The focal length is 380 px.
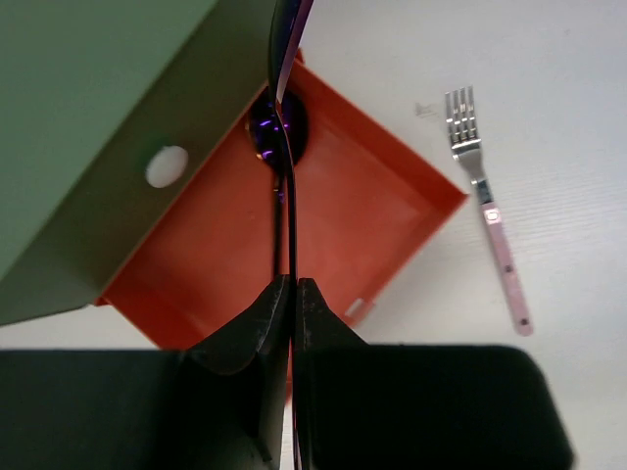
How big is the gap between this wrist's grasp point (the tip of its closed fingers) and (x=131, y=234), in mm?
99

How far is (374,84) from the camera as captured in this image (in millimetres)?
348

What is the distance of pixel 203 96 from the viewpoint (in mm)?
166

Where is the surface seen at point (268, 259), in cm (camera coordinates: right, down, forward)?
(-2.9, 1.4, 27.6)

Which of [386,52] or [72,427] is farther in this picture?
[386,52]

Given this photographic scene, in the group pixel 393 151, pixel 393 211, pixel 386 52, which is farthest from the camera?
pixel 386 52

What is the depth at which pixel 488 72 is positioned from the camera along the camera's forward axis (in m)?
0.34

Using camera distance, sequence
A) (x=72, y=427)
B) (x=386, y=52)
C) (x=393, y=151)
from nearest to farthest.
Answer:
(x=72, y=427)
(x=393, y=151)
(x=386, y=52)

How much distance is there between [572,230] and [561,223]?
0.01 meters

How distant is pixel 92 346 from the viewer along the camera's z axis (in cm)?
36.8

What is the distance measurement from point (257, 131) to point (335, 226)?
0.09 meters

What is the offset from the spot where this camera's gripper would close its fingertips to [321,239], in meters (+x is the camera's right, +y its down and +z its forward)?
(0.014, -0.018, 0.126)

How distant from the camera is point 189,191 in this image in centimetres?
27.9

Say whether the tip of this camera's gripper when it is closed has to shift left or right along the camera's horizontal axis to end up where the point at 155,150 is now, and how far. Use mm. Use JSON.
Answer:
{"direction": "left", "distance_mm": 61}

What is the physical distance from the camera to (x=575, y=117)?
326 mm

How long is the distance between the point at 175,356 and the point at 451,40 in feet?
1.28

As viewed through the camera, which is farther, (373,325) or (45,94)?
(373,325)

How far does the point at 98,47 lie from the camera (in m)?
0.14

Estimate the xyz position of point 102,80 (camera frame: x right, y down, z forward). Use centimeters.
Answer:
(-7.5, -5.8, 13.7)

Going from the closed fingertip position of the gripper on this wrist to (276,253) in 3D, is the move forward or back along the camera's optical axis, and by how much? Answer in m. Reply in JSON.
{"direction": "forward", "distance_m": 0.125}

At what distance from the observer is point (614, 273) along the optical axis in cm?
31.5

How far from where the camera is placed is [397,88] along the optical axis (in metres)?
0.35

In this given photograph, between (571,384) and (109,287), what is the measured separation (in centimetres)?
36.3

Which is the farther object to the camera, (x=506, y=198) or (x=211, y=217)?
(x=506, y=198)

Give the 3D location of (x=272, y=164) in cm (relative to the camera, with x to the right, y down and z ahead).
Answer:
(-2.6, -5.4, 27.1)

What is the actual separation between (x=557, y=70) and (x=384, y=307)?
257 mm

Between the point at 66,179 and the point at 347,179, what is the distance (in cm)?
18.0
